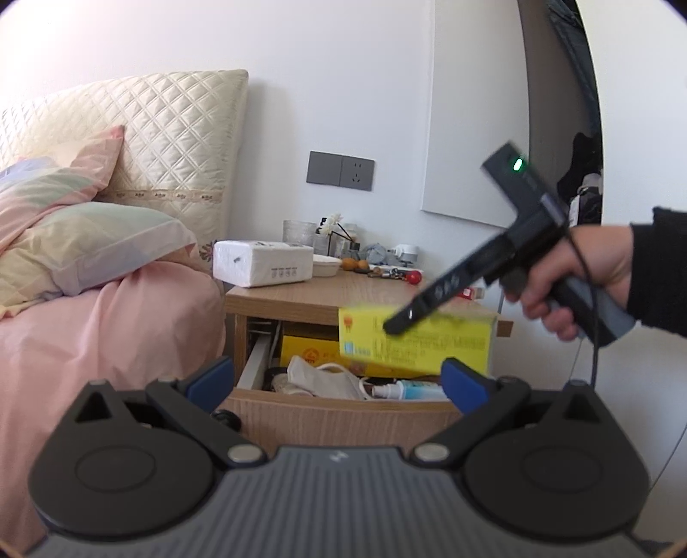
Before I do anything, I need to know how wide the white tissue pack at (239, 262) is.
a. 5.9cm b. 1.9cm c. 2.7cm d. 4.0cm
a
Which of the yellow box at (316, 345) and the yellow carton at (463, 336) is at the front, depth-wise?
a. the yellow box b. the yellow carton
b
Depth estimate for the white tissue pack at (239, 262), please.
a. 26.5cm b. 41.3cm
b
